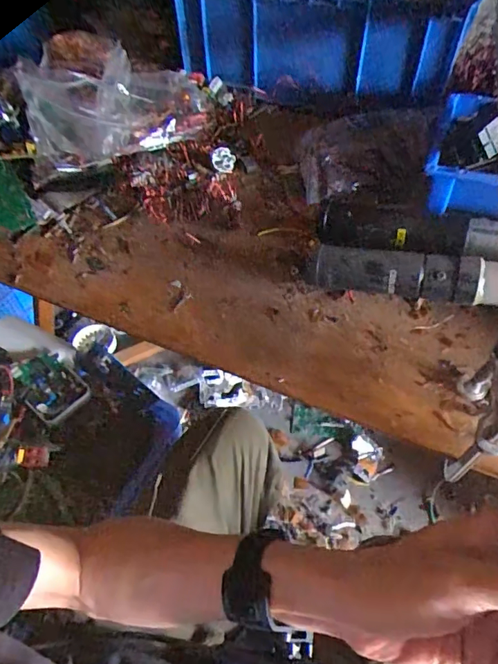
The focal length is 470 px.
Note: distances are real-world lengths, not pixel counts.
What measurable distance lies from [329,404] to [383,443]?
2.530 feet

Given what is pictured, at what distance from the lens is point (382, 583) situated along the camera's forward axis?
243 mm

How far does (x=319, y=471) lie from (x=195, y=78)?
95.8cm

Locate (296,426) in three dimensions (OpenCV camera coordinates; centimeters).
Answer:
(13.0, 25.9, 130.5)

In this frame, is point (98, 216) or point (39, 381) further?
point (39, 381)

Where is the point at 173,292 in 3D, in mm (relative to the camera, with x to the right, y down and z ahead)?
(-100, -52, 634)

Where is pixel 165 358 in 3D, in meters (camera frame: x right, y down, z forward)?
(-0.250, 0.080, 1.426)

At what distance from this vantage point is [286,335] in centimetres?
58.4

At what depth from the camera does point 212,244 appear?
69.5 cm

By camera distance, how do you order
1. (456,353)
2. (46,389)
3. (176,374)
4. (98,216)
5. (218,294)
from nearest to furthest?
(456,353)
(218,294)
(98,216)
(46,389)
(176,374)

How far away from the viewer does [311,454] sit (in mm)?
1250

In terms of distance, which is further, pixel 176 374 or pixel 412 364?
pixel 176 374

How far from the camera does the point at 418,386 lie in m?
0.535

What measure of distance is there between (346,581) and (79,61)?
36.12 inches

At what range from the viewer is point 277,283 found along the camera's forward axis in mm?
634

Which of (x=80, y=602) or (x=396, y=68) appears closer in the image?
(x=80, y=602)

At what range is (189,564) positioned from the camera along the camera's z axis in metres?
0.341

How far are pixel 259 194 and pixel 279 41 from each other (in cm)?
37.6

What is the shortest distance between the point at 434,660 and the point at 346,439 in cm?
102.4

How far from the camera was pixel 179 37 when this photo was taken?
978 millimetres

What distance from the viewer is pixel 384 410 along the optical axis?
1.701 feet

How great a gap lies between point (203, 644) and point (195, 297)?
0.403m

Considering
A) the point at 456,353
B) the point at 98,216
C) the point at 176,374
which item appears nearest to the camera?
the point at 456,353
